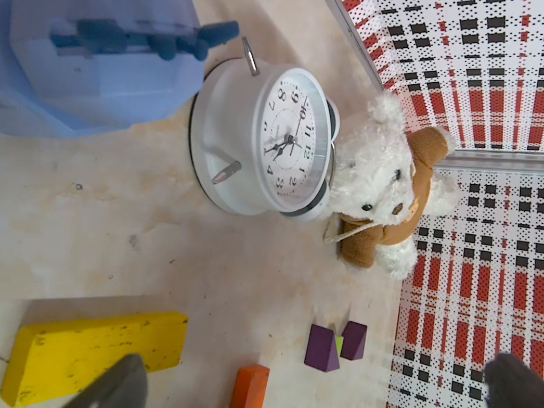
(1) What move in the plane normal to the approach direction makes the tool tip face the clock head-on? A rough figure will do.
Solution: Jog 0.03 m to the left and 0.02 m up.
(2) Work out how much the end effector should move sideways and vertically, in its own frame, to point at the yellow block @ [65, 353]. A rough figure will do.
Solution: The sideways and vertical offset from the gripper's axis to the yellow block @ [65, 353] is 0.12 m to the left and 0.06 m down.
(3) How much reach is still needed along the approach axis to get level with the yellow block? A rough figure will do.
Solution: Approx. 0.05 m.
